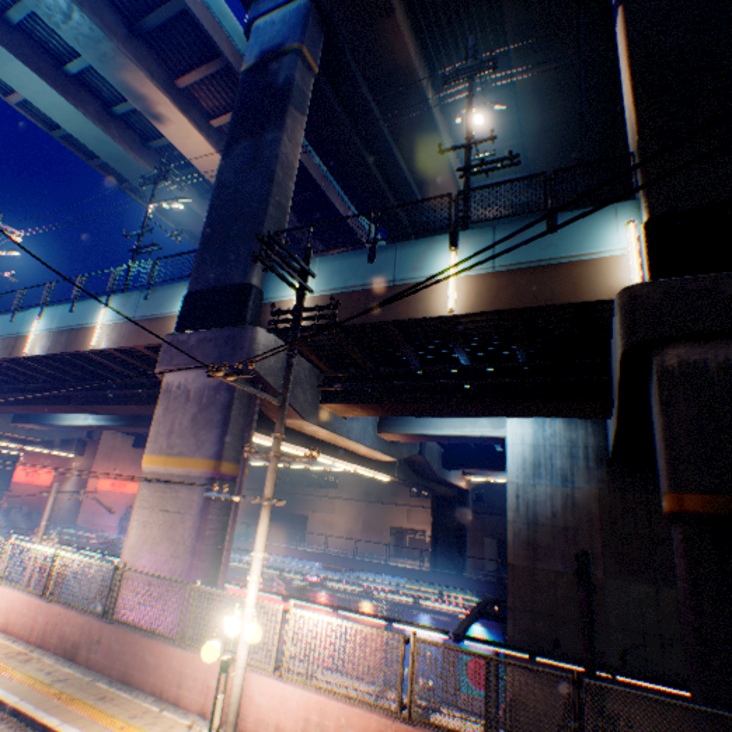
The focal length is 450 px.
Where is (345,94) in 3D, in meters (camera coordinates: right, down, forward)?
(-1.05, -13.66, 22.28)

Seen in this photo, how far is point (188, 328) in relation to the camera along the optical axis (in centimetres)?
1506

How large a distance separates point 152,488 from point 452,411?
396 inches

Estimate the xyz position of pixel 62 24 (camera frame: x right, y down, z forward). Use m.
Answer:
(-13.50, -15.18, 19.11)

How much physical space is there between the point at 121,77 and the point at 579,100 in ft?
76.2

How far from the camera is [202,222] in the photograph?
3249 cm

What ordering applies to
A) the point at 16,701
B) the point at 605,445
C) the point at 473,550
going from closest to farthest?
the point at 16,701
the point at 605,445
the point at 473,550

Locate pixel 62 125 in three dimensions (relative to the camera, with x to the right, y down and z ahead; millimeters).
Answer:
(-17372, -13772, 24695)

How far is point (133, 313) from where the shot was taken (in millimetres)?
17907

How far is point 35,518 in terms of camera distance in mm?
41005

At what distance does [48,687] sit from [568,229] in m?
15.5

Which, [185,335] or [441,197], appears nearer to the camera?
[441,197]

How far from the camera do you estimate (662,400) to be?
882 centimetres

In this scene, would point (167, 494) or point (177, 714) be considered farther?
point (167, 494)

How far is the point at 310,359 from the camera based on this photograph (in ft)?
56.6

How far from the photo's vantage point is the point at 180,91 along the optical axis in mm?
23260

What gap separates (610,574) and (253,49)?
994 inches

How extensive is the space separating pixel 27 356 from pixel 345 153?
1941cm

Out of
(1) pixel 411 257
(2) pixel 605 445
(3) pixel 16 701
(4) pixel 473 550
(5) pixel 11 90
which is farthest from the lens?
(4) pixel 473 550

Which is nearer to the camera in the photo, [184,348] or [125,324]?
[184,348]

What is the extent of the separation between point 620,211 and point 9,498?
2240 inches

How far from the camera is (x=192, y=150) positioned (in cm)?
2574

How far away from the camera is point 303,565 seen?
26179 mm
